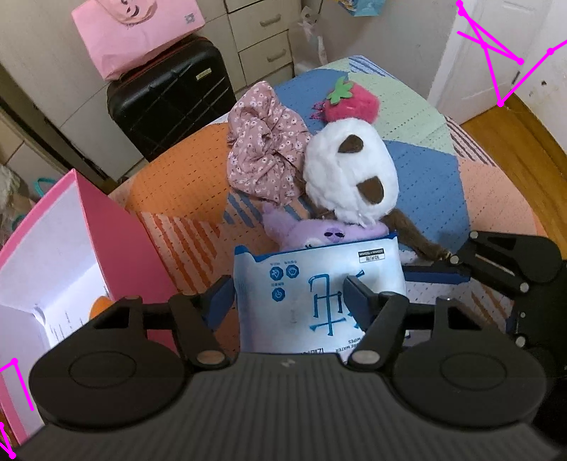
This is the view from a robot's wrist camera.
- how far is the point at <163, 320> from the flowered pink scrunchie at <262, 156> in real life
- ~16.7 centimeters
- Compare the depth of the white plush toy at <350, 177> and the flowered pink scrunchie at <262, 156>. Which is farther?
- the flowered pink scrunchie
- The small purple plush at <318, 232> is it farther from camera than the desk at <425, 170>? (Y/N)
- N
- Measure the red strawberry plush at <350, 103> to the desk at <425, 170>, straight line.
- ~10.3 centimeters
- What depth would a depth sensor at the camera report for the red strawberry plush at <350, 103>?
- ~24.1 centimeters
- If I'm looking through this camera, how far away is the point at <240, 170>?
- ~22.4 centimeters
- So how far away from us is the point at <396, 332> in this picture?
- ~7.2 centimeters
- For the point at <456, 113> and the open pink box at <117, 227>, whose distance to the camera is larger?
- the point at <456, 113>
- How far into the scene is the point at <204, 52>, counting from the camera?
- ~59.5 centimeters
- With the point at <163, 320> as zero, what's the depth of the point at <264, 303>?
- ~5.9 centimeters
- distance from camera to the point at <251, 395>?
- ~4.5 centimeters
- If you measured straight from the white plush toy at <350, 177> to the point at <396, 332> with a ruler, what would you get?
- ~12.3 centimeters
